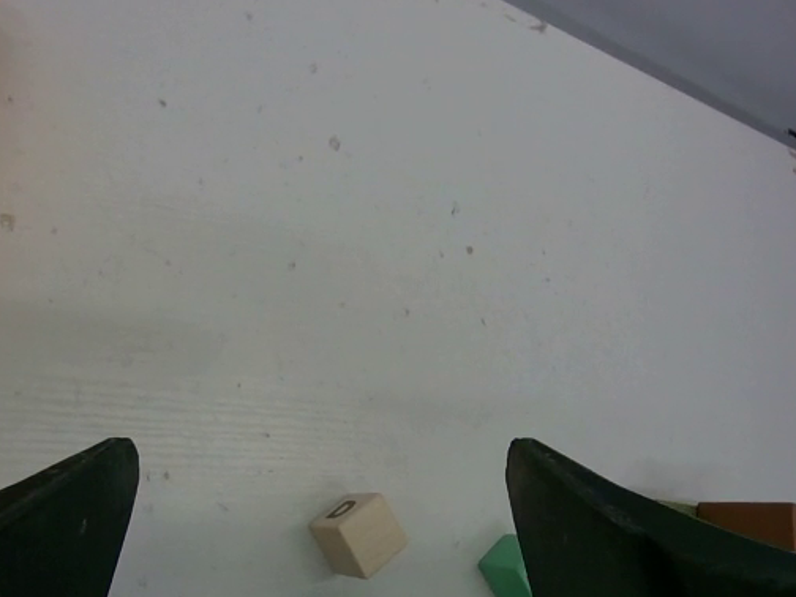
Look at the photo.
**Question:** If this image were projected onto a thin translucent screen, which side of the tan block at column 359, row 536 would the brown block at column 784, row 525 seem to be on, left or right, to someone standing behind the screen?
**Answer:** Left

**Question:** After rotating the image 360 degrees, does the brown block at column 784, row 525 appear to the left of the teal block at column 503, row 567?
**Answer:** No

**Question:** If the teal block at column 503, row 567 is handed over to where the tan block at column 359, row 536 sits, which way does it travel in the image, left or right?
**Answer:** Left

